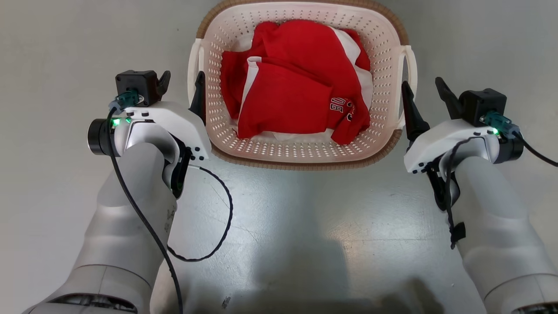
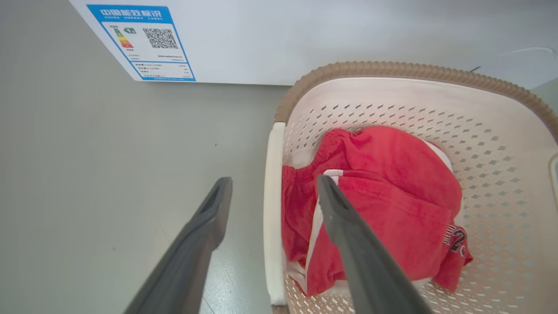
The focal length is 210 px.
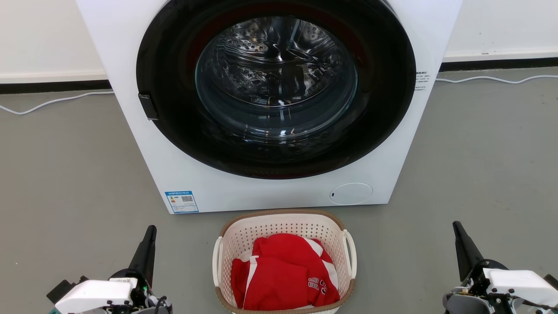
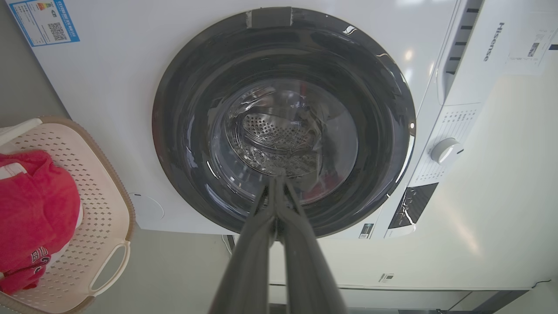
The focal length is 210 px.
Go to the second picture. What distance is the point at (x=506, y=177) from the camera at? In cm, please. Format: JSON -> {"result_cm": 23.2}
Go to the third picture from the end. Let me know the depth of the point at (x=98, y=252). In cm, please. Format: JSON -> {"result_cm": 24.9}
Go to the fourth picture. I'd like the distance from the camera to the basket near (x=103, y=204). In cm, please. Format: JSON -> {"result_cm": 48.0}
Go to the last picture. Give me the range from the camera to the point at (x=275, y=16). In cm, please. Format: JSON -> {"result_cm": 33.8}
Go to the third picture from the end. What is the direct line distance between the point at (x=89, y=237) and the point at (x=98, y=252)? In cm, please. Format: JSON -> {"result_cm": 2.3}
